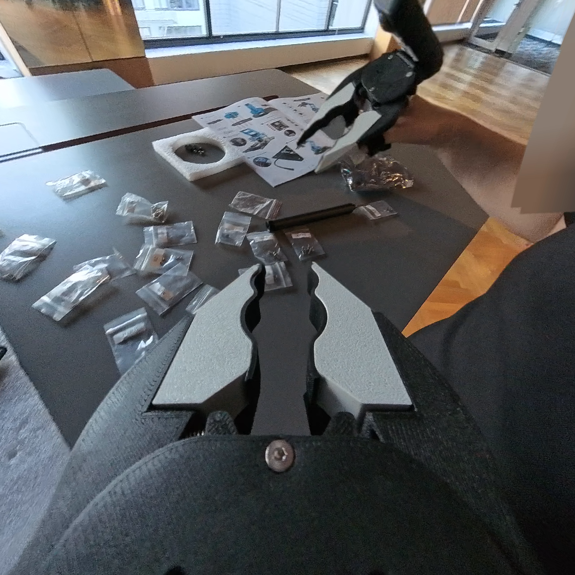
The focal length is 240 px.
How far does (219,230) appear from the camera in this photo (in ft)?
1.135

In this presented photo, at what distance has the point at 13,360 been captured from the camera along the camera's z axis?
0.719ft

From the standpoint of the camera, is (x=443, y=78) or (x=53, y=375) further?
(x=443, y=78)

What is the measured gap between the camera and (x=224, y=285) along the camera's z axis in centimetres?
29.8

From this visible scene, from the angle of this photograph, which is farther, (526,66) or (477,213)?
(526,66)

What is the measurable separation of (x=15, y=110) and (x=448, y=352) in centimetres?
80.0

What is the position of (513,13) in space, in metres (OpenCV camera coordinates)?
(4.496, -5.436, 4.794)

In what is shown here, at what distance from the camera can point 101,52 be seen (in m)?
2.057

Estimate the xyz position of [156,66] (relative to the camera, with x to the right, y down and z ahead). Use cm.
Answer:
(-143.7, -243.5, 265.3)

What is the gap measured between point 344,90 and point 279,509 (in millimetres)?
433

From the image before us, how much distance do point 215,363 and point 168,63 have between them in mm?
3886

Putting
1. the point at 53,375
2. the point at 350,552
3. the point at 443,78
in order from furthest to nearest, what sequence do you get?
the point at 443,78, the point at 53,375, the point at 350,552

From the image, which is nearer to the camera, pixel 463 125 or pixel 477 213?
pixel 463 125

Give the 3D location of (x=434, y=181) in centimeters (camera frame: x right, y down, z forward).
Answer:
(30.8, -22.2, 50.6)

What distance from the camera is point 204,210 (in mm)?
368

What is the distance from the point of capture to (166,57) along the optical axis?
104.65 inches

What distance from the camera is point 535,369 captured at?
169mm

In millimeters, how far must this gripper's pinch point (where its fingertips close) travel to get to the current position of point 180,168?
351

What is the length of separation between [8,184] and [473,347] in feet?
2.018

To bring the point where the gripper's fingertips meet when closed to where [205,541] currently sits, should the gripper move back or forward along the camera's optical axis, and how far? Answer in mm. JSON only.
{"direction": "back", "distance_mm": 113}

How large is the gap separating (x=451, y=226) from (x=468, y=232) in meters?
0.031

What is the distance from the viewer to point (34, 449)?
0.617 ft

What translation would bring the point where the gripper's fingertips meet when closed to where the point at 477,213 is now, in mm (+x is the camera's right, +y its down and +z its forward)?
(365, -126, 309)

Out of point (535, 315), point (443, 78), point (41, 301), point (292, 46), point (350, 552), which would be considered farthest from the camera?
point (443, 78)

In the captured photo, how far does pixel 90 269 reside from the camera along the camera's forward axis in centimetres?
28.2

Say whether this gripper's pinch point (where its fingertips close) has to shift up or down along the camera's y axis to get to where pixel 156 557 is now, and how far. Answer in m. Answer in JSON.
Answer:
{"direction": "down", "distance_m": 0.057}

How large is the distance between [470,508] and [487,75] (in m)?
7.735
